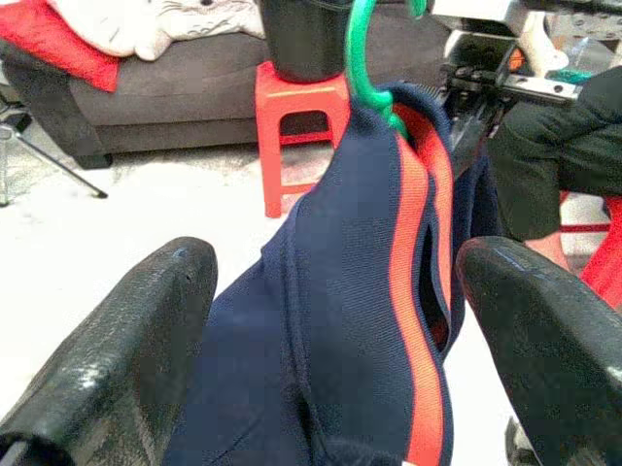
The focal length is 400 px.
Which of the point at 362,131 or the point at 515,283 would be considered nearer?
the point at 515,283

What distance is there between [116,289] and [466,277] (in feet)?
0.27

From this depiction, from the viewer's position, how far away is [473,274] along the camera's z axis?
0.10 meters

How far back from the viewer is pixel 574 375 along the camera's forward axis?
0.205 ft

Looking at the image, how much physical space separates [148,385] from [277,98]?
1082 mm

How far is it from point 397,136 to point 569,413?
11.3 centimetres

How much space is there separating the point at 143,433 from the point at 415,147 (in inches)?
6.31

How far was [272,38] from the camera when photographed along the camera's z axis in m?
1.03

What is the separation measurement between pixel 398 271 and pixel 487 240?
0.223ft

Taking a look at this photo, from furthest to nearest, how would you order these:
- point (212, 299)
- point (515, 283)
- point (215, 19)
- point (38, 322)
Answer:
1. point (215, 19)
2. point (38, 322)
3. point (212, 299)
4. point (515, 283)

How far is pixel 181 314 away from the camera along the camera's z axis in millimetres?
78

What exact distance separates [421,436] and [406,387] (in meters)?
0.02

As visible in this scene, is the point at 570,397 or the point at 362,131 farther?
the point at 362,131

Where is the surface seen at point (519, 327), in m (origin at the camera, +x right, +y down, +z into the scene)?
(0.041, 0.019, 0.077)

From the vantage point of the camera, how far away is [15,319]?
3.435 ft

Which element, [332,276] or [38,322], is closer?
[332,276]

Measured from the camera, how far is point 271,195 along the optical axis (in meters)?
1.21

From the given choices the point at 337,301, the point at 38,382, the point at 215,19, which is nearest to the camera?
the point at 38,382

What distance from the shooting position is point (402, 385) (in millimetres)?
155

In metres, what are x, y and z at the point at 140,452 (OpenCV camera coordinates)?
(-0.029, 0.037, 0.065)

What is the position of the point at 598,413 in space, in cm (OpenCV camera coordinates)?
(4.4, 2.8, 6.0)

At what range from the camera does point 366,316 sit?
5.53 inches

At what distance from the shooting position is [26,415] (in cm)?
5.4
